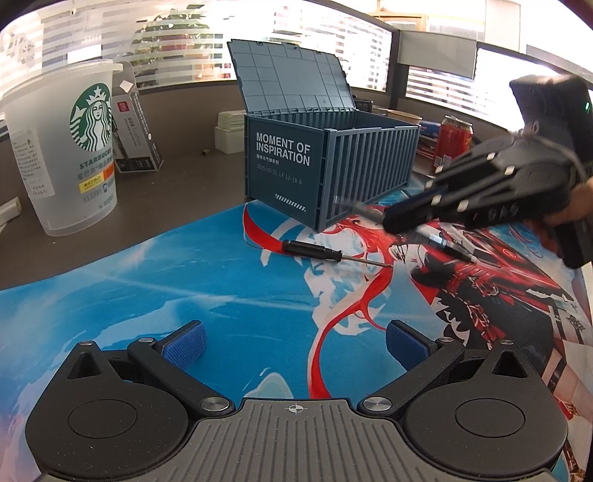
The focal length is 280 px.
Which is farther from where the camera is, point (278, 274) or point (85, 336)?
point (278, 274)

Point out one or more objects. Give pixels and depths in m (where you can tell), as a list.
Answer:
- printed desk mat [147, 281]: 0.188 m
- frosted cup [69, 148]
- black screwdriver [315, 254]: 0.225 m
- blue container box [325, 167]: 0.220 m

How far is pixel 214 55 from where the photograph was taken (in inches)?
15.09

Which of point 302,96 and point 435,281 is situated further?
point 302,96

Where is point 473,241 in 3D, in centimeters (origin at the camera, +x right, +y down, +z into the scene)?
(20.2, -1.7, 27.6)

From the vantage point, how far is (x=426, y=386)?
2.52 inches

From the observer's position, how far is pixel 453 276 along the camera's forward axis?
22.3 cm

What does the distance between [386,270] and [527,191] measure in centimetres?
13.1

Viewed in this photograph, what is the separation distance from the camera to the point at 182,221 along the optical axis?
0.872ft

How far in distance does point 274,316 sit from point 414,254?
0.485 feet

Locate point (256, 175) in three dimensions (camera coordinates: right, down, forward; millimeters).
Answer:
(-46, -87, 291)

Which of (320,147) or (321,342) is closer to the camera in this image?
(321,342)

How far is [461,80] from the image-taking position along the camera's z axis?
1.747ft

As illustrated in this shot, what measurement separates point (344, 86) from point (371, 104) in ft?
0.64

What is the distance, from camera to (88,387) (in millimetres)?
53

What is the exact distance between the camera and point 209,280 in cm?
19.7

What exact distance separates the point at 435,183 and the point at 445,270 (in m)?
0.08

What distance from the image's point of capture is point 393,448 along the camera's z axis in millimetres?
45
